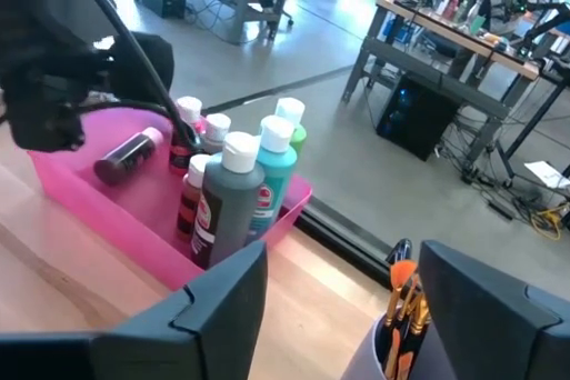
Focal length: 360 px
- Edge to edge, how wide is the dark bottle at (113, 168)? I need it in cm.
= 3.3
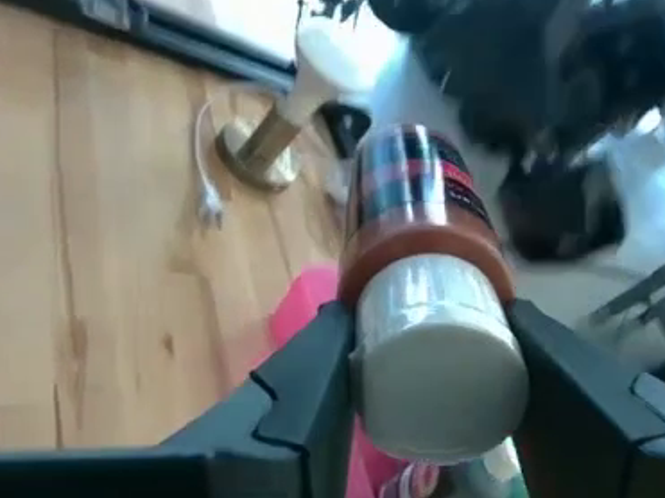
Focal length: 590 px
- Edge to edge, how wide is the white cap at (436, 360)? I need it in cm.
= 2.5
